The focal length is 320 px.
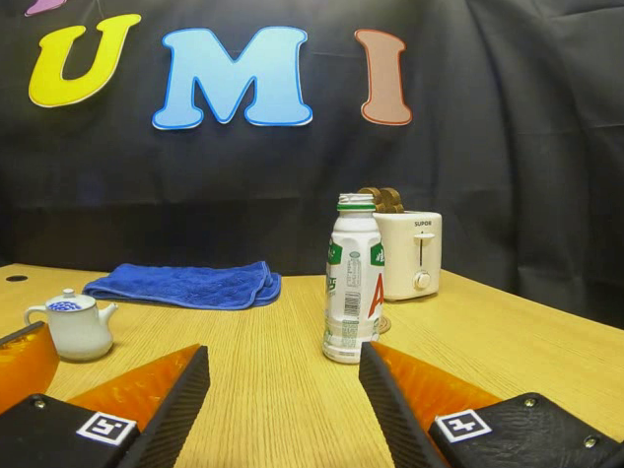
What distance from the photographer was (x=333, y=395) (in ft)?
0.81

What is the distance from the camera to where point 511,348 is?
0.985 feet

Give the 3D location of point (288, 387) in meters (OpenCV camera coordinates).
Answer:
(-0.019, 0.162, 0.259)

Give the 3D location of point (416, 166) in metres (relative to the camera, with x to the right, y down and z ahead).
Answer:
(0.270, -0.192, 0.753)

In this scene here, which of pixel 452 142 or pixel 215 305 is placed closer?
pixel 215 305

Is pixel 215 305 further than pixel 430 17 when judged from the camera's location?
No

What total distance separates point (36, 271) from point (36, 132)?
39.0 centimetres

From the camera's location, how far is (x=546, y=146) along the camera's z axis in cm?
59.7

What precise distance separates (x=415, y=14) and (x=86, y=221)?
1124mm

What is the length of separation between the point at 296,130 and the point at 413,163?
31.6cm

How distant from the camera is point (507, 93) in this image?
0.67m

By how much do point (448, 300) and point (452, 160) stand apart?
467 millimetres

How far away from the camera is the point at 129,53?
51.8cm

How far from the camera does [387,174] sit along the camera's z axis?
73.5cm

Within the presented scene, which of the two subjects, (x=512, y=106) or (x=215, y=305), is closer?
(x=215, y=305)

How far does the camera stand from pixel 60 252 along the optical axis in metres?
0.59

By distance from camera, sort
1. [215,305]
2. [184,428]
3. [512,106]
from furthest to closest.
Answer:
[512,106]
[215,305]
[184,428]

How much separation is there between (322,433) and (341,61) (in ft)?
2.61

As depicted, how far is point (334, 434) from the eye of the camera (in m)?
0.19

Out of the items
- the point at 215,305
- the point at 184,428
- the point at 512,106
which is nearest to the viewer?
the point at 184,428

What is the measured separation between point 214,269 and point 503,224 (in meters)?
0.73

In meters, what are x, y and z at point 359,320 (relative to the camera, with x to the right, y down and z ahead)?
(0.048, 0.098, 0.299)

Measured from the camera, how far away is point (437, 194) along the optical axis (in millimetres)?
788
